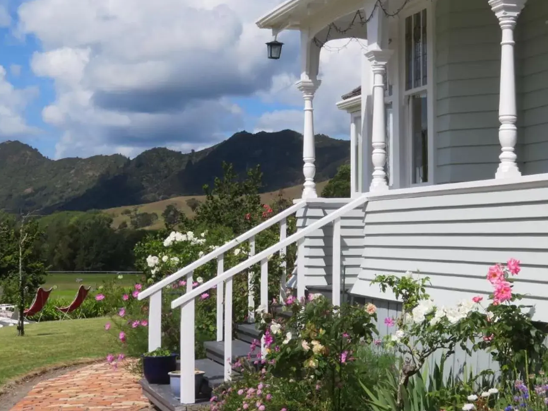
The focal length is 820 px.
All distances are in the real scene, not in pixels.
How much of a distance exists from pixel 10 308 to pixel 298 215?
16.7 m

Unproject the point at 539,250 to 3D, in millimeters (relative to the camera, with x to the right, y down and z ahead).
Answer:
(1849, 312, 5714)

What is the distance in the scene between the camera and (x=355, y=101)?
47.0 ft

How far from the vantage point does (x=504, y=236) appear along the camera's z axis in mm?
6118

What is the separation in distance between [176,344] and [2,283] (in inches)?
883

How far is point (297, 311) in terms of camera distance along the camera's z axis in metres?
6.68

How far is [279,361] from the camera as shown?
6.07 metres

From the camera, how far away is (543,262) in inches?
223

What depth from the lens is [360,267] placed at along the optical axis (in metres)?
8.70

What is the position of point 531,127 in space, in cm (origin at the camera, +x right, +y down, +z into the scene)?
(257, -78, 820)

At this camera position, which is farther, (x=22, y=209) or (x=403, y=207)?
(x=22, y=209)

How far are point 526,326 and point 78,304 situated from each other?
694 inches

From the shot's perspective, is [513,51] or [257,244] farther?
[257,244]

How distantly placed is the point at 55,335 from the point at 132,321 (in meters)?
5.27

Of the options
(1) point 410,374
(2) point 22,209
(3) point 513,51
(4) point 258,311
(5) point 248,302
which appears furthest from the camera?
(2) point 22,209

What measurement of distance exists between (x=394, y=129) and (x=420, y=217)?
2409 millimetres

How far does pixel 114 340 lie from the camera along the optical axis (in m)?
14.0

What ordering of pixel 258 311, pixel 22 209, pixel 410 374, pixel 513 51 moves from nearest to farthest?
pixel 410 374, pixel 513 51, pixel 258 311, pixel 22 209

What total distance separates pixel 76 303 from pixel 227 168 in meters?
5.52

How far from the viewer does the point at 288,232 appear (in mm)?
12655

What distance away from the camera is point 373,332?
7461mm

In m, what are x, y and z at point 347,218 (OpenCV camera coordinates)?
(0.79, 0.14, 8.74)
